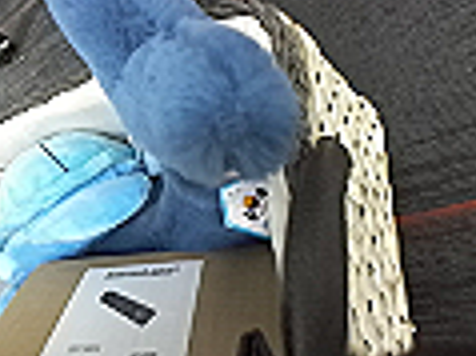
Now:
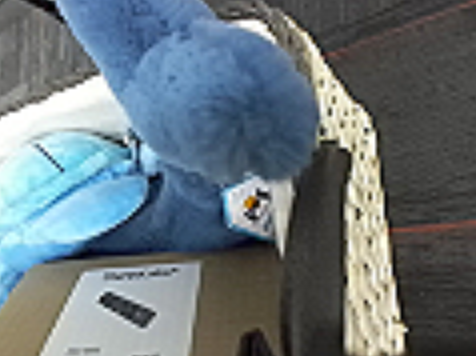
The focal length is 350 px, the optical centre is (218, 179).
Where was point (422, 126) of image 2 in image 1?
[353, 72]
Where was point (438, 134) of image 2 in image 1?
[376, 80]
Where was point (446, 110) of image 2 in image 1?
[384, 43]
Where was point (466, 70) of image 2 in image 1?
out of view
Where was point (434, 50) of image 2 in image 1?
out of view
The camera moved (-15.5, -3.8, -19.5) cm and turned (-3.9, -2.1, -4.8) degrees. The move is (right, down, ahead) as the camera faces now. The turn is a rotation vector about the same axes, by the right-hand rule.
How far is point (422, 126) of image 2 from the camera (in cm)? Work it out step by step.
Same point in image 1: (353, 72)
Lens distortion: small
Without the rotation = (353, 72) rotated by (3.9, 2.1, 4.8) degrees = (381, 56)
Shift in y = 56 - 126 = -70 px
Pixels from centre = 56 - 179 = -123 px
Depth = (focal length * move down - pixels from centre * move ahead) / shift = (350 * (-3.8) - (-123) * (-19.5)) / (-70) = (-1330 - 2398.5) / (-70) = -3728.5 / (-70) = 53.3 cm
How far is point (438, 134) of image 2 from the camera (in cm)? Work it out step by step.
Same point in image 1: (376, 80)
Lens distortion: small
Without the rotation = (376, 80) rotated by (3.9, 2.1, 4.8) degrees = (404, 66)
Shift in y = 66 - 134 = -68 px
Pixels from centre = 66 - 179 = -113 px
Depth = (focal length * move down - pixels from centre * move ahead) / shift = (350 * (-3.8) - (-113) * (-19.5)) / (-68) = (-1330 - 2203.5) / (-68) = -3533.5 / (-68) = 52.0 cm
